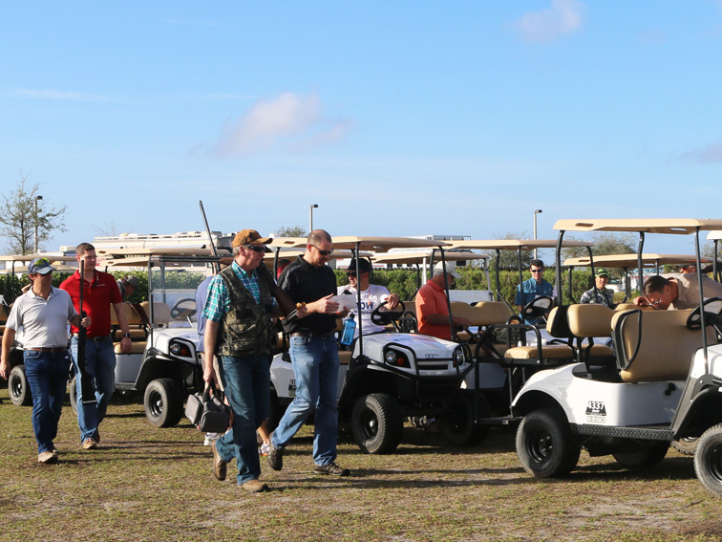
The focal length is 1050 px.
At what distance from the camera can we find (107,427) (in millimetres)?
10069

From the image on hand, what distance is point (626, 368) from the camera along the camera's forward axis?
21.9ft

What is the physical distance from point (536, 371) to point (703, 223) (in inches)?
80.5

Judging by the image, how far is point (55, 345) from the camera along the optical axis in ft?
25.6

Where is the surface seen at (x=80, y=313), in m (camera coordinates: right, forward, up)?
(-2.23, 8.35, -0.33)

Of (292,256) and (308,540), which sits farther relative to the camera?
(292,256)

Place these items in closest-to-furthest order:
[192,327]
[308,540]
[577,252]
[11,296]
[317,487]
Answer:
[308,540], [317,487], [192,327], [11,296], [577,252]

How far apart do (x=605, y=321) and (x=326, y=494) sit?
233 cm

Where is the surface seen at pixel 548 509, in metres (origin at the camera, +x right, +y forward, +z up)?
(1.06, 5.98, -1.35)

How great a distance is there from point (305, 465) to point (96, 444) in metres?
1.98

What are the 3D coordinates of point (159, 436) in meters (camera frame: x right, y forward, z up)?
(-1.81, 9.40, -1.48)

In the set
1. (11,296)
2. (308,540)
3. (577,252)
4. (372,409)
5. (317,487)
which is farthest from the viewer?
(577,252)

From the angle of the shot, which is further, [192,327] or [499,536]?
[192,327]

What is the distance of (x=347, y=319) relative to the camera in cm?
932

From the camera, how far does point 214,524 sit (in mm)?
5616

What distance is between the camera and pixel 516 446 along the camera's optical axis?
794 centimetres

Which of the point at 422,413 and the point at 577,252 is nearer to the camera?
the point at 422,413

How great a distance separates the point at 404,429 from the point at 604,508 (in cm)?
406

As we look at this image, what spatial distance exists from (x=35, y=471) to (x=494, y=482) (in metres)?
3.20

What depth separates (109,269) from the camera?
15286mm

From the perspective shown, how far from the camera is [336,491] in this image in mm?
6596

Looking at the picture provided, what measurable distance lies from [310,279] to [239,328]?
927 mm

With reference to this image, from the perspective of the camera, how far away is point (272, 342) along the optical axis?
657cm
